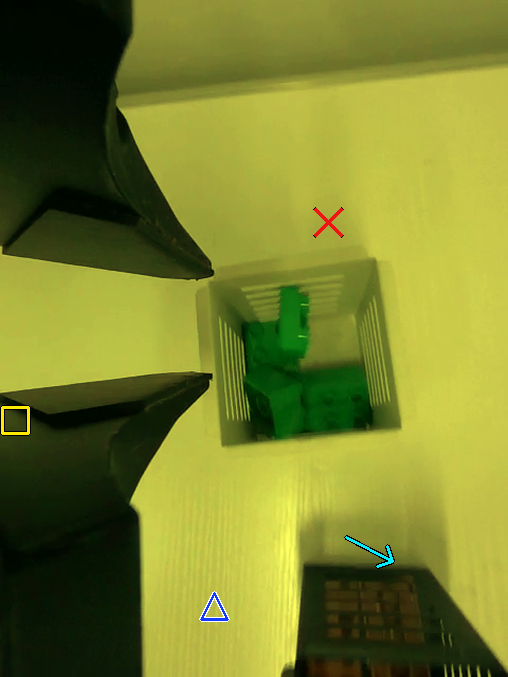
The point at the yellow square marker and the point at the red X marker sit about 0.264 m from each other.
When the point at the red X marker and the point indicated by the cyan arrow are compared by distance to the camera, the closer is the point indicated by the cyan arrow.
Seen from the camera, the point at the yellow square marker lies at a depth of 0.071 m.
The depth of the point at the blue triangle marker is 0.260 m.
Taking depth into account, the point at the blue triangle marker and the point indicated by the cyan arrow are 0.115 m apart.
